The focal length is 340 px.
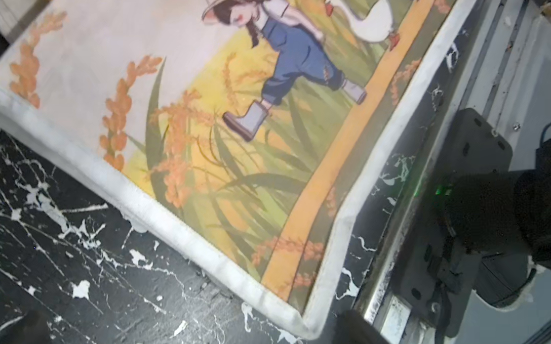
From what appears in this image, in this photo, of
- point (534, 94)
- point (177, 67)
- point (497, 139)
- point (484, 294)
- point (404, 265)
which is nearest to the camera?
point (177, 67)

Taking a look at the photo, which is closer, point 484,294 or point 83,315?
point 83,315

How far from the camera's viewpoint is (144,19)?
19.9cm

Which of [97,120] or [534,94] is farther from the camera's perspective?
[534,94]

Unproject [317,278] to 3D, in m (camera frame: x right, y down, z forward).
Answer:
(0.024, 0.064, 0.242)

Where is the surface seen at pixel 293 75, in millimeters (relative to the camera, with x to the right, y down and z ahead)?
(11, -67, 253)

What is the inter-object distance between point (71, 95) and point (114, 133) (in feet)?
0.106

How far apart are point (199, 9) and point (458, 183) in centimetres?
26.9

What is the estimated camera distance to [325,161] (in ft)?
0.864

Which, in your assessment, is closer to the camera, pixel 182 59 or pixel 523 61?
pixel 182 59

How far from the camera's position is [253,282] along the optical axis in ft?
0.734

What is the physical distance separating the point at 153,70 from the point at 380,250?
24.4 cm

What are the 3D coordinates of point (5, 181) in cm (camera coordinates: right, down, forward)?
(-16.7, 0.7, 18.1)

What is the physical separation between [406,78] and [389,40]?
0.032m

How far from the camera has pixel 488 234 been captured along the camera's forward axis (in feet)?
1.062

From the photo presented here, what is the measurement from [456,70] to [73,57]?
0.391 m

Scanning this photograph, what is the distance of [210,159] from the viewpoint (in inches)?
8.67

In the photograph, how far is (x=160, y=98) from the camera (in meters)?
0.204

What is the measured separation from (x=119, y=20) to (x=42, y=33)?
1.82 inches

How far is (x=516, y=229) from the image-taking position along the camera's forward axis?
307mm

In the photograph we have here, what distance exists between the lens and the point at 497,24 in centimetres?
46.0

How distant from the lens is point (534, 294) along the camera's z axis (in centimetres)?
42.0

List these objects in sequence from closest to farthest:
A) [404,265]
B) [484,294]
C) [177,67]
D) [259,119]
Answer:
[177,67] → [259,119] → [404,265] → [484,294]
